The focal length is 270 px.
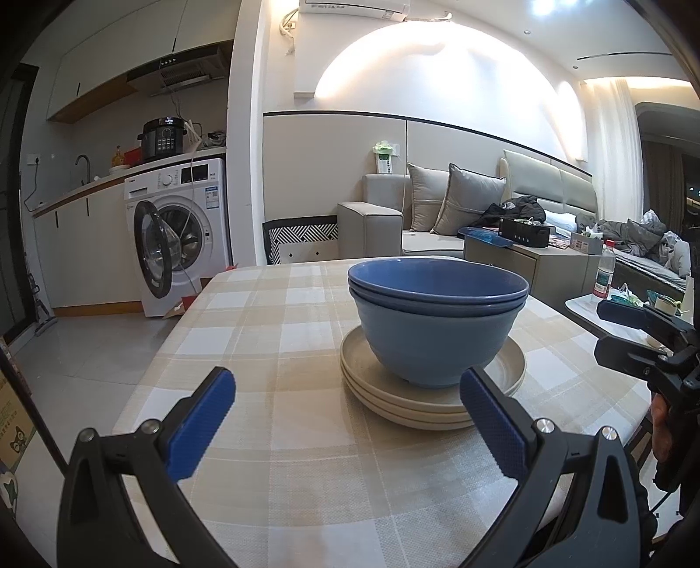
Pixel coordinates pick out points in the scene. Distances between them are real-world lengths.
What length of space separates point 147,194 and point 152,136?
1.164ft

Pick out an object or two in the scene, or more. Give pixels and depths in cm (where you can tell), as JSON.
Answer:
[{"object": "sofa", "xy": [432, 244], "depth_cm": 136.0}, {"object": "cabinet", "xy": [525, 258], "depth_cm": 72.4}, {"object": "bottle", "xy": [604, 275]}, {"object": "checked tablecloth", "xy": [271, 332], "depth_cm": 37.8}, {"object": "small side table", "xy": [582, 306]}, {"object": "washing machine", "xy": [180, 236]}]

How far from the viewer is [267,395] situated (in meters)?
0.26

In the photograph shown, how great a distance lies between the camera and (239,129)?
1.09 metres

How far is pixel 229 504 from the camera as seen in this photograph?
135 millimetres

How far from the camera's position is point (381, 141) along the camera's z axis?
172.1 cm

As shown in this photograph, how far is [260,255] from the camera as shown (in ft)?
4.94

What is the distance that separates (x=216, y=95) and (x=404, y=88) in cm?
141.9

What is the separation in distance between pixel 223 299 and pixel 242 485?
396mm

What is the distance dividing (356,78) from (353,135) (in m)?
0.50

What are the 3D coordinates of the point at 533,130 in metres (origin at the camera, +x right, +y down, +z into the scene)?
(1.904, -1.641, 1.886)

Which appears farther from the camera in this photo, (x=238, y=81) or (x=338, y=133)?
(x=338, y=133)

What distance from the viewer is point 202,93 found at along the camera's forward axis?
4.460 feet

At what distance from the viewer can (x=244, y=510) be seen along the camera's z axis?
0.437 feet

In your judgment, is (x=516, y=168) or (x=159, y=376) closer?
(x=159, y=376)

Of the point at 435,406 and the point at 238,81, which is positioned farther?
the point at 238,81

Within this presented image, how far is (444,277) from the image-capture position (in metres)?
0.31

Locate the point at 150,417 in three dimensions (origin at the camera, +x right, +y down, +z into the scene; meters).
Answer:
(-0.206, 0.133, 0.200)
